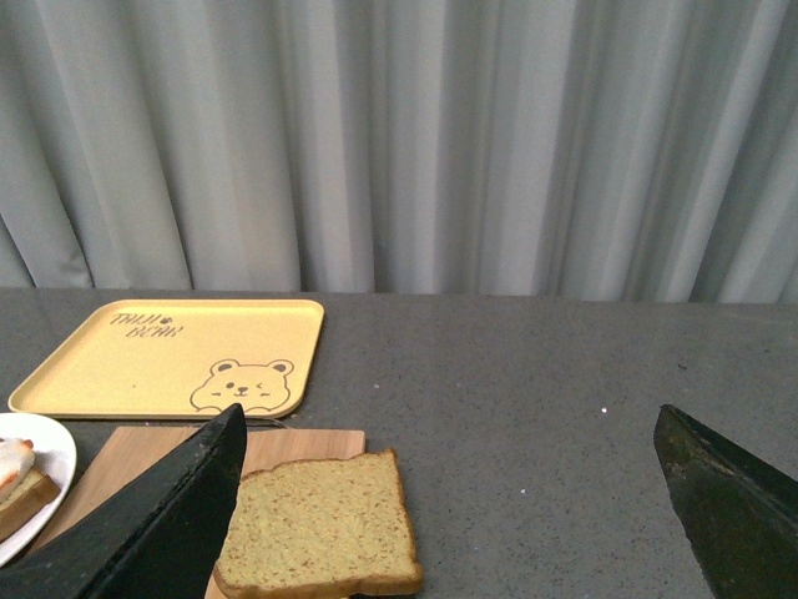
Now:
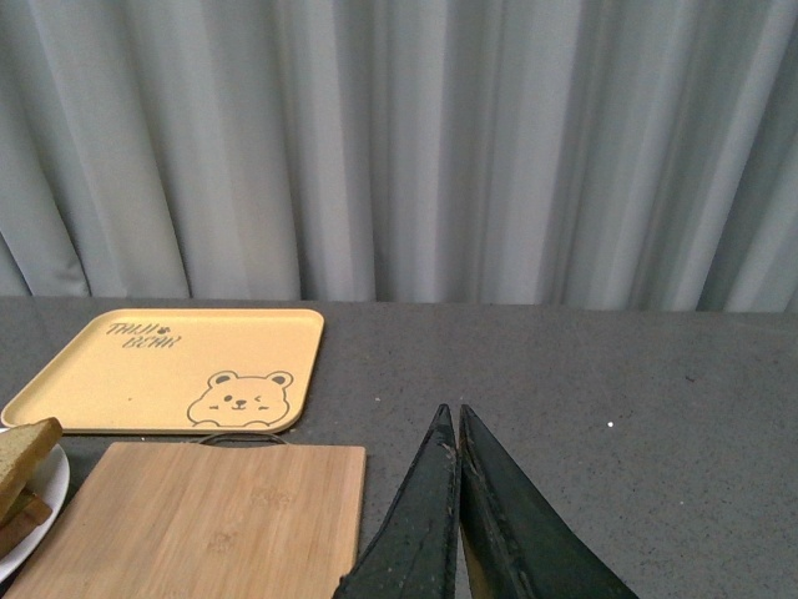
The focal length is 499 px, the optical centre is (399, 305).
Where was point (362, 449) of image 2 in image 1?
[361, 433]
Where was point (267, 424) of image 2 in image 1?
[268, 410]
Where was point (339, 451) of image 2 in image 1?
[339, 435]
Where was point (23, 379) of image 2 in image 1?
[28, 368]
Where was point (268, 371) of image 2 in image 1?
[269, 359]
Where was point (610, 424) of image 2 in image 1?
[604, 410]
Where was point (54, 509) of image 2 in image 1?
[62, 489]
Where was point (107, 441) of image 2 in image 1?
[112, 426]
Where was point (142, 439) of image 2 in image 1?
[146, 424]
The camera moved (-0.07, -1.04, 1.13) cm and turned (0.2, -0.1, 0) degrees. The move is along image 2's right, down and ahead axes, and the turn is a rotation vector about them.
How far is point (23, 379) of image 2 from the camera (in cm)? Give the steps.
Same point in image 1: (28, 368)
Lens distortion: small
With the camera's turn undone = (28, 368) rotated by (-0.2, 0.1, 0) degrees = (29, 370)
Shift in y = 370 - 379 = -9 px, too small to triangulate
Depth by eye ≈ 56.7 cm
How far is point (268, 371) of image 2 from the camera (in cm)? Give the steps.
Same point in image 1: (269, 359)
Lens distortion: small
With the camera's turn undone = (269, 359) rotated by (-0.2, 0.1, 0) degrees = (270, 361)
Shift in y = 361 - 371 = -10 px
Pixels from centre = 361 - 305 = 56 px
Depth = (focal length · move down - pixels from centre · move ahead) / shift = (499 · (-1.04) - 56 · 1.13) / (-10) = (-518.96 - 63.28) / (-10) = -582.24 / (-10) = 58.2 cm
